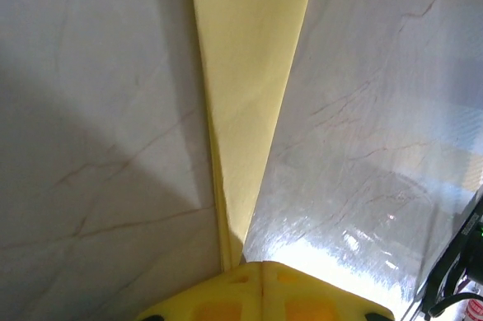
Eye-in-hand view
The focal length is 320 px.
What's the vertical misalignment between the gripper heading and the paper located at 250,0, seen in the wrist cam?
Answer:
0.072 m up relative to the gripper axis.
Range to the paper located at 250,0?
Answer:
Its depth is about 0.063 m.
